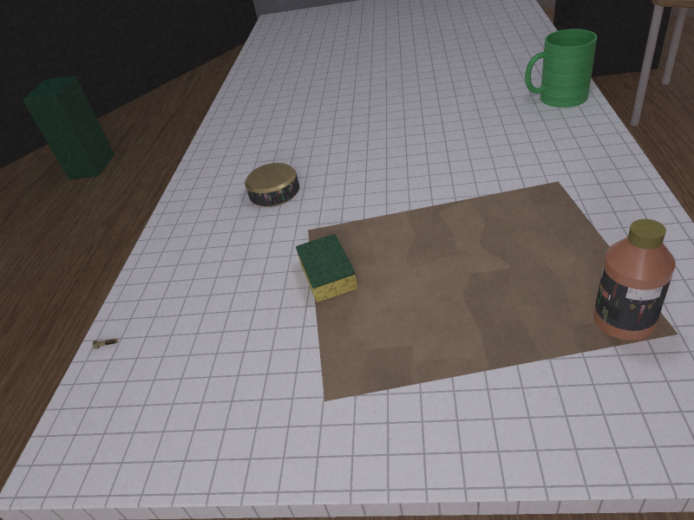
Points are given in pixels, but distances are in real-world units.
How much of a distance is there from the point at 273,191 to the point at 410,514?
20.29 inches

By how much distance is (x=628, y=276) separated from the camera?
1.692ft

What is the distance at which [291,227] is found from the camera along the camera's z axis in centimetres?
81.1

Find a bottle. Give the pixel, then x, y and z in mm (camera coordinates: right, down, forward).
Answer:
[634,282], at (276, 21, 515)

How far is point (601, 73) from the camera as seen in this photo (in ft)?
7.75

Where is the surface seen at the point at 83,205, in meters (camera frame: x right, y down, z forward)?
(-1.087, -0.224, 2.219)

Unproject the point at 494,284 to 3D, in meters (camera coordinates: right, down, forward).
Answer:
(0.181, 0.030, 0.656)

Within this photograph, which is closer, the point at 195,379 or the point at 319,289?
the point at 195,379

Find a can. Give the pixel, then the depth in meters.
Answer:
(271, 185), 0.844 meters

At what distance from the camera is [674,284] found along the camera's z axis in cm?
61.3

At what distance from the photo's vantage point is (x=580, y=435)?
49.6 centimetres

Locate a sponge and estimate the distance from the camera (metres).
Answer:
(326, 268), 0.680 metres

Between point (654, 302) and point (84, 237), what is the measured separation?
6.551 feet

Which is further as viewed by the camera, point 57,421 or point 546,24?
point 546,24

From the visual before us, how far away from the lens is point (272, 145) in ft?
3.34

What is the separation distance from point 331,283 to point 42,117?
2.07 metres

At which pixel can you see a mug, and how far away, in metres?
(565, 68), 0.911 metres

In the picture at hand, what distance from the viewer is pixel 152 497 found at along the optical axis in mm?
516

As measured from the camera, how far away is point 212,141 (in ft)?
3.51

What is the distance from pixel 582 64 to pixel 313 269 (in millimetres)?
600

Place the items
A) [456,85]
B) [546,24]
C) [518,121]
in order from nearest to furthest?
[518,121] < [456,85] < [546,24]
